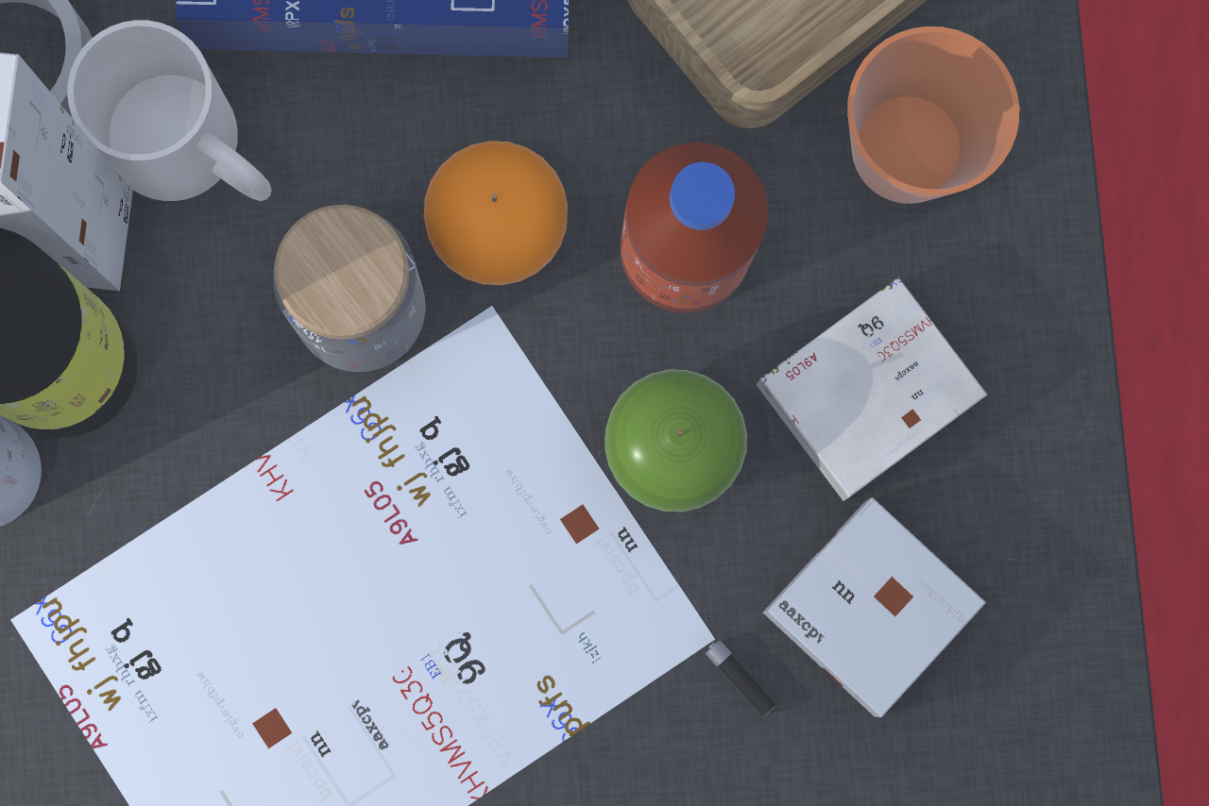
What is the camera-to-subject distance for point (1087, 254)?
4.142 ft

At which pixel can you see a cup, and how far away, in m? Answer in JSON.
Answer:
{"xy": [930, 114], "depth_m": 1.265}

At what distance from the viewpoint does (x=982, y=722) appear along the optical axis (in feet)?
4.04

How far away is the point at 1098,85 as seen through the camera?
6.338 feet

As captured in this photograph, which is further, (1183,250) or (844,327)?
(1183,250)

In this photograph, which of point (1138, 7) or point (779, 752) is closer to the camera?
point (779, 752)

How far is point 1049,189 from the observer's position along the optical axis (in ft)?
4.15

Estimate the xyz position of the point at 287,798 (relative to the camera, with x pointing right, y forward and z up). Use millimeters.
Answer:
(-162, 1219, -203)

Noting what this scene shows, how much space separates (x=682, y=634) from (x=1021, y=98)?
0.34 m

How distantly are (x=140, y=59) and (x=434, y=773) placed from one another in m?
0.40

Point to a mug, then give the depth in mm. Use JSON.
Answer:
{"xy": [155, 108], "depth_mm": 1255}

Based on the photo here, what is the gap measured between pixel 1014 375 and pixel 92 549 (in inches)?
19.31

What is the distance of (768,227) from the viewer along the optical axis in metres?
1.26

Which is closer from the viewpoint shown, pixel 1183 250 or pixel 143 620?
pixel 143 620

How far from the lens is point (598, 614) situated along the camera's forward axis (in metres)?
1.23

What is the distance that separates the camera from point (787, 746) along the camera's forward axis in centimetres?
122.9

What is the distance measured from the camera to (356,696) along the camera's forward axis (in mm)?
1226

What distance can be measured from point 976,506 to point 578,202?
26.3cm

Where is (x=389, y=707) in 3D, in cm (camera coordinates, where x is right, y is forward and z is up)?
(-11.1, 122.6, -15.7)
